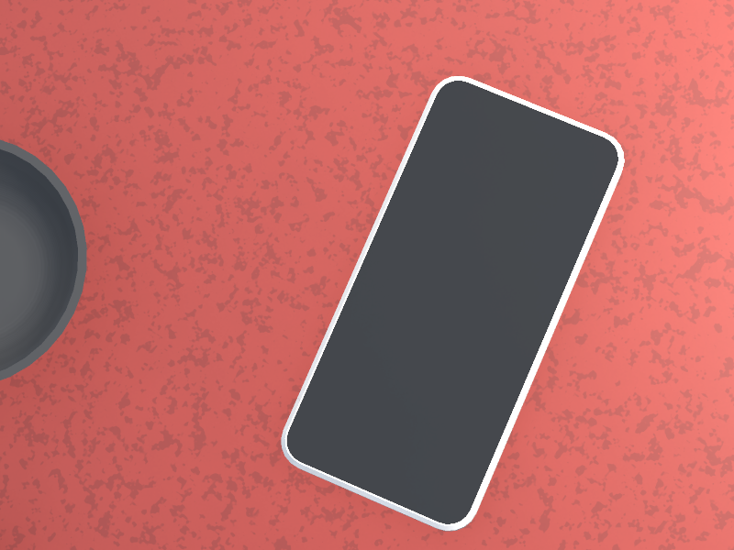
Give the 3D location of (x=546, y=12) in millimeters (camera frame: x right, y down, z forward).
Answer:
(62, -90, 722)

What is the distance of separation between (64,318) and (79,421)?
4.0 centimetres

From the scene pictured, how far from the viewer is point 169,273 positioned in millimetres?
717

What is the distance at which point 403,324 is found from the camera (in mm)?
700

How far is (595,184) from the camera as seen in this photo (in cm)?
70.3

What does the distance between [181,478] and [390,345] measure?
0.275 feet

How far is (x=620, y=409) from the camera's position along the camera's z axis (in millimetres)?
698

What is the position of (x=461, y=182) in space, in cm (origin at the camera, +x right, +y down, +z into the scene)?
(3.2, -3.1, 70.6)

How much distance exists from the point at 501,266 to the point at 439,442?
6.2cm

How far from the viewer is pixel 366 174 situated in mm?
717

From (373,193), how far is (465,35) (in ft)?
0.209

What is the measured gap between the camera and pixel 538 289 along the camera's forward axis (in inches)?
27.50

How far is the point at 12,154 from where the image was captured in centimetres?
70.3

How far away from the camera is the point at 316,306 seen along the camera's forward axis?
71.1cm

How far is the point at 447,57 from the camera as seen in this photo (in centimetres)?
72.2

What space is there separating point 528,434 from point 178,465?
0.386 feet

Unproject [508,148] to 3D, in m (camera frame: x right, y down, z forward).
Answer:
(0.048, -0.043, 0.707)

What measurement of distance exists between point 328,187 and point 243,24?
0.065 m
